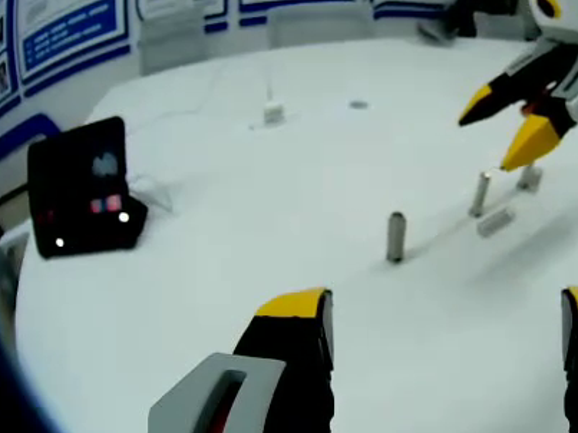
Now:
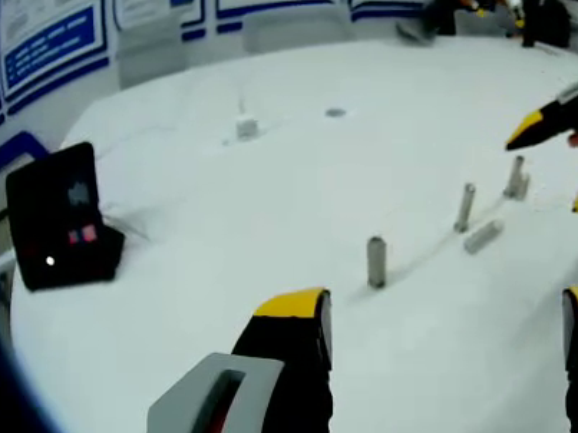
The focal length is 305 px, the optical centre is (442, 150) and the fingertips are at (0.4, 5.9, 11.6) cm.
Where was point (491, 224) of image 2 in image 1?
[504, 211]
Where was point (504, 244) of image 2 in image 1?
[516, 230]
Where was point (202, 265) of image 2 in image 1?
[225, 239]
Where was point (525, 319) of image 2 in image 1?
[534, 301]
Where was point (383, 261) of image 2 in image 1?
[402, 238]
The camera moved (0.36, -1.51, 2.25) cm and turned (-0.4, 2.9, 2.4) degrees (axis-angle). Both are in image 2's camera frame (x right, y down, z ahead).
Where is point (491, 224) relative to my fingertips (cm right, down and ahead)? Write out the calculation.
Same point in image 1: (504, 211)
Lens distortion: small
With the camera's turn undone = (504, 211) rotated by (0.4, -2.9, -2.4) degrees = (490, 206)
Disparity in y = 206 − 224 = -18 px
Pixels from centre = 206 − 150 = 56 px
Depth = (focal length × move down − pixels from centre × move ahead) / disparity = (305 × (-1.51) − 56 × 2.25) / (-18) = (-460.55 − 126) / (-18) = -586.55 / (-18) = 32.6 cm
Right of the camera ≈ 5.4 cm
Down from the camera ≈ 8.1 cm
From the fingertips = (right, down, depth) − fingertips = (5.4, 8.1, 32.6) − (0.4, 5.9, 11.6) = (5.0, 2.2, 21.0) cm
Between the fingers? no
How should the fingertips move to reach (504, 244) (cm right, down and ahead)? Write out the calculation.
Same point in image 1: (516, 230)
Lens distortion: small
With the camera's turn undone = (516, 230) rotated by (0.4, -2.9, -2.4) degrees = (503, 224)
Disparity in y = 224 − 244 = -20 px
Pixels from centre = 224 − 150 = 74 px
Depth = (focal length × move down − pixels from centre × move ahead) / disparity = (305 × (-1.51) − 74 × 2.25) / (-20) = (-460.55 − 166.5) / (-20) = -627.05 / (-20) = 31.4 cm
Right of the camera ≈ 6.8 cm
Down from the camera ≈ 10.1 cm
From the fingertips = (right, down, depth) − fingertips = (6.8, 10.1, 31.4) − (0.4, 5.9, 11.6) = (6.4, 4.2, 19.8) cm
Between the fingers? no
